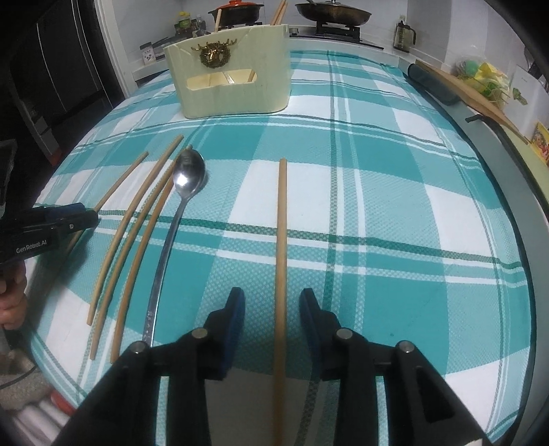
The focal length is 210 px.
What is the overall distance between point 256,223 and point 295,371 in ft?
0.346

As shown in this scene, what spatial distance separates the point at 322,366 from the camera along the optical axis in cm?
6.5

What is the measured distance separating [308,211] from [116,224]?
0.598ft

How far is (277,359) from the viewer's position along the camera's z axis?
0.108 meters

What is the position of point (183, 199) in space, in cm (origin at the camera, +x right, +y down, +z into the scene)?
(-7.9, -3.4, 17.6)

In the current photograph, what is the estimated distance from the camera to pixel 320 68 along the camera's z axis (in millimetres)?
370

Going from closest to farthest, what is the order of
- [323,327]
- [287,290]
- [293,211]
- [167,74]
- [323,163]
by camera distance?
[323,327] → [287,290] → [293,211] → [323,163] → [167,74]

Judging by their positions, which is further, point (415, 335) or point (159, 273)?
point (159, 273)

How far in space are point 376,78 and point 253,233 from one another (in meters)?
0.494

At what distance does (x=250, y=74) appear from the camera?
0.205 meters

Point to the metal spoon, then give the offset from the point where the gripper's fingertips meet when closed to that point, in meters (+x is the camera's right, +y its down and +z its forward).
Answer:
[182,192], offset (-0.081, -0.077, 0.046)

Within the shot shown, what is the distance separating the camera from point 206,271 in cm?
13.9

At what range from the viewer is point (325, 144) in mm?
202

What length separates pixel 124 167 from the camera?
21.9cm

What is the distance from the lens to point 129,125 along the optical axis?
11.70 inches

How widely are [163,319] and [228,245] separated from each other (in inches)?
2.78

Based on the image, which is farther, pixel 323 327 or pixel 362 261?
pixel 362 261

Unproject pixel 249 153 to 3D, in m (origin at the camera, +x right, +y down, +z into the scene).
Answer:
(-0.021, -0.085, 0.202)
